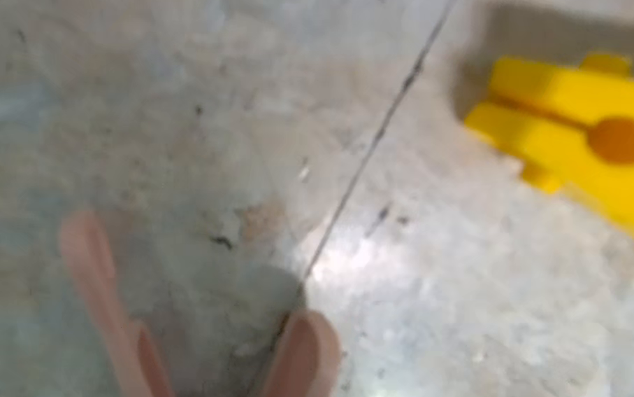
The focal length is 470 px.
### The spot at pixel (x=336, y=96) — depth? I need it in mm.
roughly 74 mm

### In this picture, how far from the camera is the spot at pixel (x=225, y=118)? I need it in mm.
roughly 69 mm

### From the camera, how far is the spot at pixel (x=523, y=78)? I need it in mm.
roughly 76 mm

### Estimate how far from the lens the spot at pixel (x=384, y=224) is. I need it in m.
roughly 0.085 m

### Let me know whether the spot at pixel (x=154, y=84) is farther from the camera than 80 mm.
no

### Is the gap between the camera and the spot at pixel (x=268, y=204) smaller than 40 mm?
no

